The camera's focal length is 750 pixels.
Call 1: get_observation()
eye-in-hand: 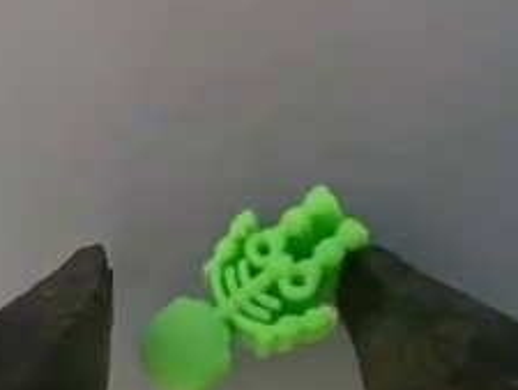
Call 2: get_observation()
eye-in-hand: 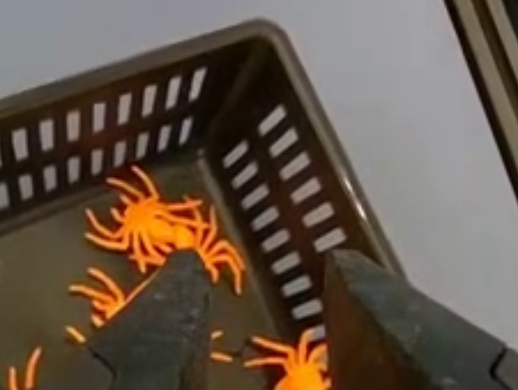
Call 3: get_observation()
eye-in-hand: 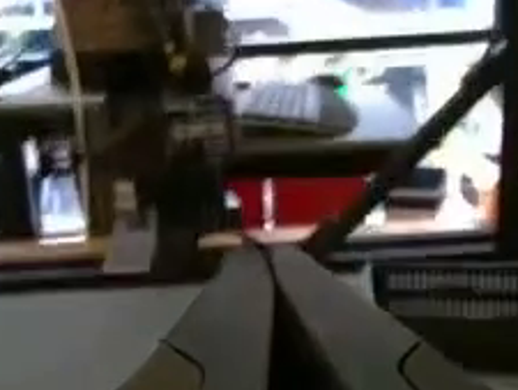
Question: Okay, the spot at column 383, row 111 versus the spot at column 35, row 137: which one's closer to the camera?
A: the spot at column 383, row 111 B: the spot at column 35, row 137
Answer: B

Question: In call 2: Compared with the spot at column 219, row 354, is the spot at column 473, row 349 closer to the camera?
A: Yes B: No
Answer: A

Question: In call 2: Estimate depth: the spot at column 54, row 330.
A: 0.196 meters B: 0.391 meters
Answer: A

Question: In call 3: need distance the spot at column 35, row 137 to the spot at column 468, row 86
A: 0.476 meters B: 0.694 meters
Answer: B

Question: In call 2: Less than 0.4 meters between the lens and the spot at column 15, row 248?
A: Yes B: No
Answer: A

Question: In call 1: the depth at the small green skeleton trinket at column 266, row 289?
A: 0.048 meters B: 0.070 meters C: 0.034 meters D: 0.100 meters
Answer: D

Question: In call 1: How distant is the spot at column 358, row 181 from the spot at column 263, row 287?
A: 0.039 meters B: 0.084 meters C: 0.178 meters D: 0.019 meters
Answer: D

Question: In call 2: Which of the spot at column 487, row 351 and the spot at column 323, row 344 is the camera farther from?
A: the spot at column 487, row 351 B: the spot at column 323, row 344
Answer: B

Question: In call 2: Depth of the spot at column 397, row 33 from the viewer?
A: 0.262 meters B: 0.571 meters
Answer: A

